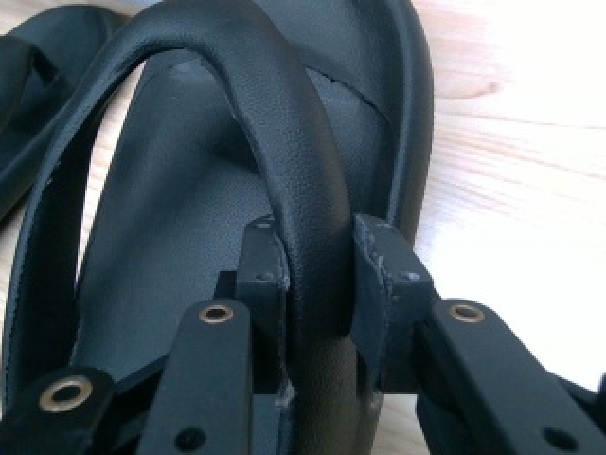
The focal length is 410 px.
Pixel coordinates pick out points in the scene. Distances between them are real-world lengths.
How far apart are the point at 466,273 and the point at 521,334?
0.029 m

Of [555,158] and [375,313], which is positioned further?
[555,158]

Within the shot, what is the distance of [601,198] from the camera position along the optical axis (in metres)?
0.169

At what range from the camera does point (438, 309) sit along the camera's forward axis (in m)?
0.074

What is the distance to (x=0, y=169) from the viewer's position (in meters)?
0.220

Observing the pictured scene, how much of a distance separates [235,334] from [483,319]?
4.2 centimetres

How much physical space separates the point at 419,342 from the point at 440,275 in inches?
4.12

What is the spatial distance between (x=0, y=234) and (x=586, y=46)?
32.3cm

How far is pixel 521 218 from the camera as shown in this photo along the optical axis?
17.3cm

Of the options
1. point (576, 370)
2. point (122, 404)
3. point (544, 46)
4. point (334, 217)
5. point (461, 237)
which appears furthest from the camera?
point (544, 46)

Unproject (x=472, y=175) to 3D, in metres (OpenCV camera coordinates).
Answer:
(0.074, -0.023, 0.184)

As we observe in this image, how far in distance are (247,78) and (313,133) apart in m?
0.020

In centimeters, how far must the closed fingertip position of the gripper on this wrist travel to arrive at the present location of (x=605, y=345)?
11.7

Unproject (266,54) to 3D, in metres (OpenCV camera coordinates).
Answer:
(-0.009, -0.040, 0.094)

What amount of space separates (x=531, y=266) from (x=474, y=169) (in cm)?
4.7

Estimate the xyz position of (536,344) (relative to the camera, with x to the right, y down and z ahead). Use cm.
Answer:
(8.7, 4.3, 15.7)

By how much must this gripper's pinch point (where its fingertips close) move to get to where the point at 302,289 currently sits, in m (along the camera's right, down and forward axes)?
(-0.004, 0.004, -0.026)

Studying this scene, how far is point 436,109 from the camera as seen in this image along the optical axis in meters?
0.199

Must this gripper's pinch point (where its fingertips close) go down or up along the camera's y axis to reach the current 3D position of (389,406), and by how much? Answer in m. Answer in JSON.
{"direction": "down", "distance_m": 0.061}

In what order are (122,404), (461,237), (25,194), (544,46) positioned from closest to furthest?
(122,404) < (461,237) < (544,46) < (25,194)

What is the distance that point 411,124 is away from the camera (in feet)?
0.443

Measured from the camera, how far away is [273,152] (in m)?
0.089

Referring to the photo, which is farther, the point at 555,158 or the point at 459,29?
the point at 459,29

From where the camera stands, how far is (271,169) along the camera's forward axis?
0.089 meters

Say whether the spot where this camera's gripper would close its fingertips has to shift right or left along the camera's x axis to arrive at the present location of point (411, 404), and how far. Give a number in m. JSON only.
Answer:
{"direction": "right", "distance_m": 0.038}

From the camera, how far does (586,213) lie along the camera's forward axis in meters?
0.169

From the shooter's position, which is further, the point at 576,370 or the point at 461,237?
the point at 461,237
